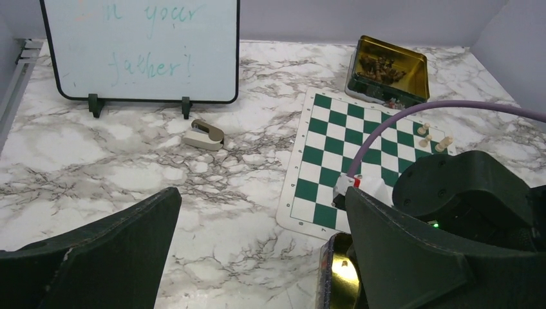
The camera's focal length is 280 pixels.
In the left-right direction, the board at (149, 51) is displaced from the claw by 20.2 cm left.
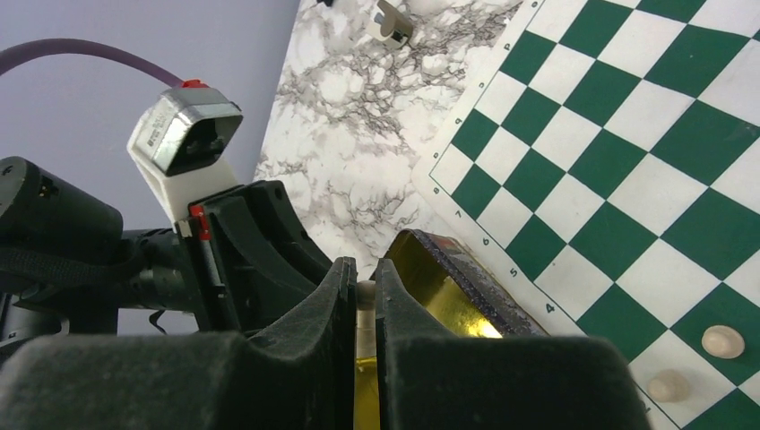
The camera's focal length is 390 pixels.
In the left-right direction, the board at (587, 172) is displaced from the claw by 14.7 cm right.
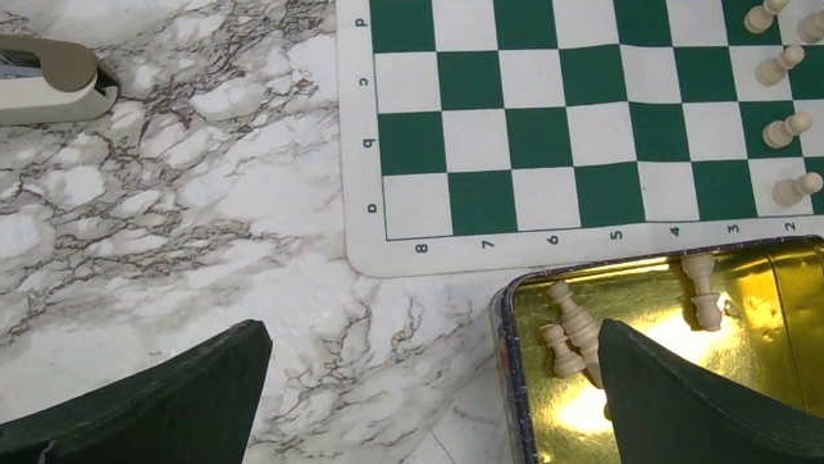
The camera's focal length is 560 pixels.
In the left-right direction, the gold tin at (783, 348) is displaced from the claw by 19.4 cm right.
